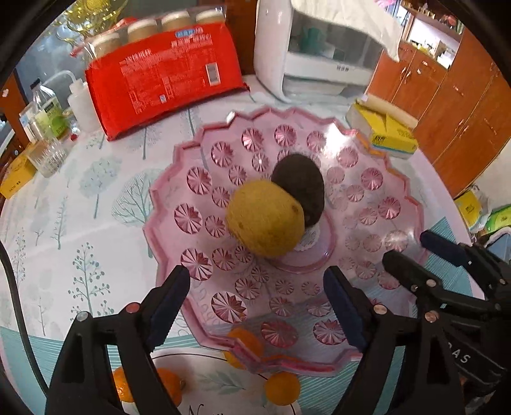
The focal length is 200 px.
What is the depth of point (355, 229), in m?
0.21
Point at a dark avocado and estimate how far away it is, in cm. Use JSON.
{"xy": [300, 186], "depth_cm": 18.9}
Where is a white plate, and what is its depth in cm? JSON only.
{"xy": [207, 376], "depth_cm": 13.8}
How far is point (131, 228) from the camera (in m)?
0.20
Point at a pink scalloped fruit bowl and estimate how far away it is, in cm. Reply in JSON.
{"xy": [396, 178], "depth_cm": 19.0}
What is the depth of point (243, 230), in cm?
15.3
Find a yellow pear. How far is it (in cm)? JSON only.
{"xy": [265, 218], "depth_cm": 14.6}
